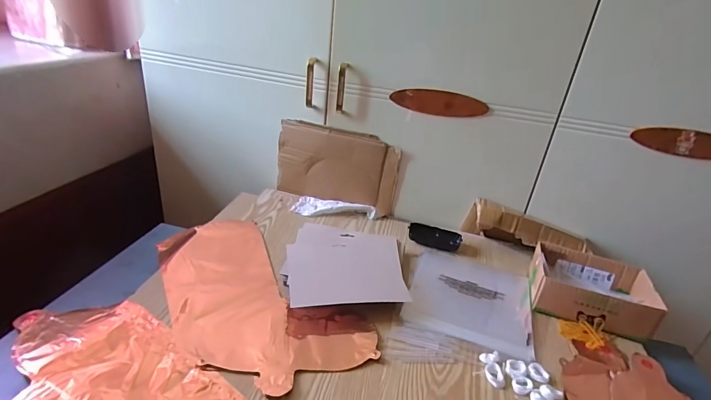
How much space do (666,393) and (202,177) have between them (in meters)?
1.131

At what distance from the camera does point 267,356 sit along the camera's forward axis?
52.8cm

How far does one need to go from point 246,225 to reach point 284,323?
288 millimetres

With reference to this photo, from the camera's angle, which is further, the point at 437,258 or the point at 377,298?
the point at 437,258

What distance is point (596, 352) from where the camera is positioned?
59.9 centimetres

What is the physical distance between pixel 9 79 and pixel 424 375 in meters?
0.970

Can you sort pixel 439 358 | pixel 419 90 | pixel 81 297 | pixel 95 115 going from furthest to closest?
pixel 95 115 > pixel 419 90 > pixel 81 297 > pixel 439 358

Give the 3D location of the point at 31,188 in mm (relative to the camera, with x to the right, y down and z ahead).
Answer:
(-761, -26, 916)

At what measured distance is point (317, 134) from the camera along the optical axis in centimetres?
87.9

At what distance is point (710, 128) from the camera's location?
71.8 centimetres

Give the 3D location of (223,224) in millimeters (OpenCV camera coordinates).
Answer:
(-273, 51, 804)

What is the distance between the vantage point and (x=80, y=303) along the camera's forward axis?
0.642m

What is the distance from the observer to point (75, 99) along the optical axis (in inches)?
38.17

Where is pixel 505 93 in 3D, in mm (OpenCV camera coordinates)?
(295, -209, 765)

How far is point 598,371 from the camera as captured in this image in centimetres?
56.5

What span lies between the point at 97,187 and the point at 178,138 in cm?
28.0

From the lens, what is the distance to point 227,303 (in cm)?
61.6

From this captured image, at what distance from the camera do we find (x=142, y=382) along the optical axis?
18.91 inches

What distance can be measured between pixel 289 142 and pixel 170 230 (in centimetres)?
32.2

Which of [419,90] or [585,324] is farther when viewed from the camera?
[419,90]

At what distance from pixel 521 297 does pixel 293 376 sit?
424 millimetres

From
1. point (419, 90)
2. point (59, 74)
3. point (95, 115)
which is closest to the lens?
point (419, 90)

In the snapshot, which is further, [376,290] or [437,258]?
[437,258]
